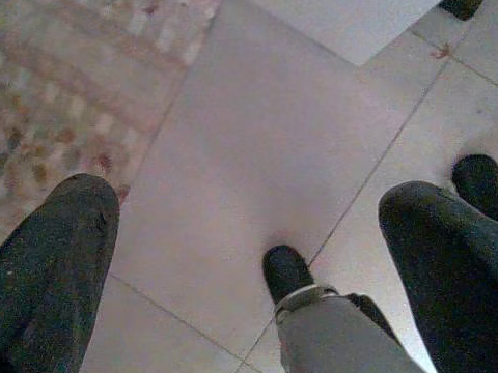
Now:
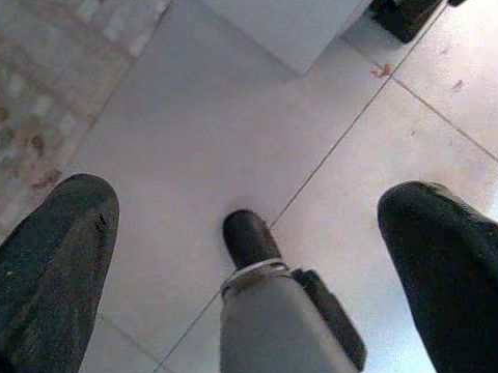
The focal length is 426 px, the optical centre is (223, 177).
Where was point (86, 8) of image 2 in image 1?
[136, 23]
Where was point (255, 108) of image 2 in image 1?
[314, 103]
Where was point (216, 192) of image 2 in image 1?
[282, 191]
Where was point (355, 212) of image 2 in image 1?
hidden
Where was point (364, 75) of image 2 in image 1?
[423, 58]
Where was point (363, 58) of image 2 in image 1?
[422, 41]
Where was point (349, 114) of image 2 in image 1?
[410, 99]
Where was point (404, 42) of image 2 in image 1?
[463, 20]
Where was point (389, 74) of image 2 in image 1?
[449, 54]
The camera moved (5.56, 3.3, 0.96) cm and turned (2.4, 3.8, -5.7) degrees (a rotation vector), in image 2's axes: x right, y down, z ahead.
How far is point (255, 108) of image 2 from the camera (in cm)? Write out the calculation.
Same point in image 1: (314, 103)
Lens distortion: small
Without the rotation = (314, 103) rotated by (-2.4, -3.8, 5.7) degrees = (290, 130)
Shift in x = 290 − 255 = 35 px
Pixels from centre = 290 − 223 = 67 px
Depth = (focal length × move right − pixels from centre × move ahead) ÷ shift = (426 × 5.56 − 67 × 0.96) ÷ 35 = (2368.56 − 64.32) ÷ 35 = 2304.24 ÷ 35 = 65.8 cm
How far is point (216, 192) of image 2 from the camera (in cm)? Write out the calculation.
Same point in image 1: (282, 191)
Lens distortion: small
Without the rotation = (282, 191) rotated by (-2.4, -3.8, 5.7) degrees = (251, 213)
Shift in x = 251 − 216 = 35 px
Pixels from centre = 251 − 223 = 28 px
Depth = (focal length × move right − pixels from centre × move ahead) ÷ shift = (426 × 5.56 − 28 × 0.96) ÷ 35 = (2368.56 − 26.88) ÷ 35 = 2341.68 ÷ 35 = 66.9 cm
